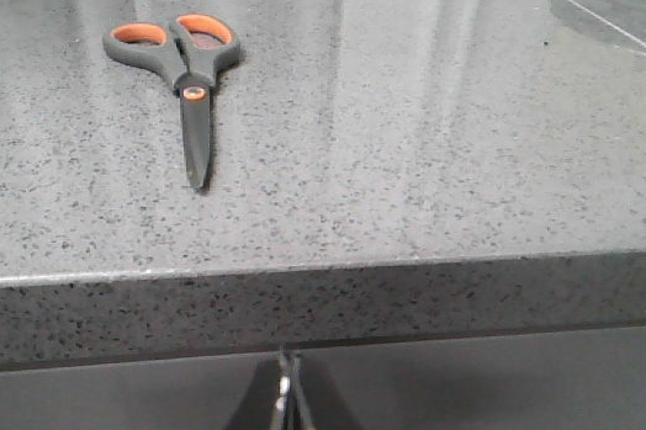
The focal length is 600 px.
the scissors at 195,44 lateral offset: Left: 5.4 cm.
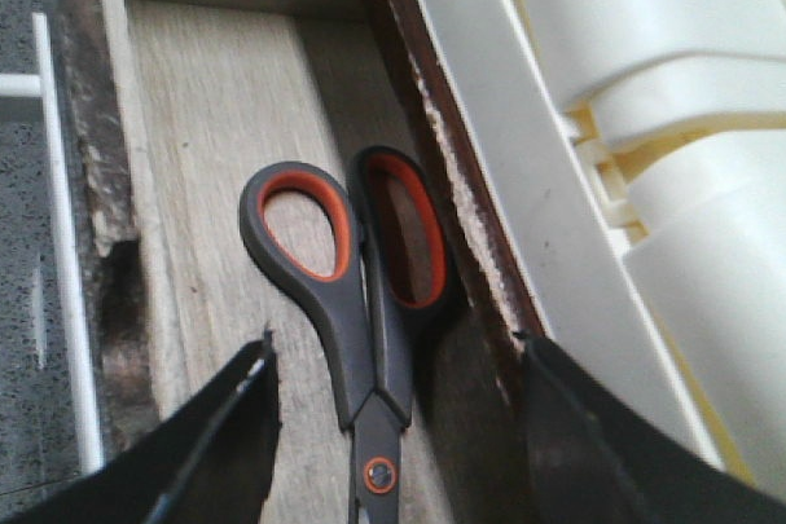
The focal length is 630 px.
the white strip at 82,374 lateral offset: Left: 7.0 cm.
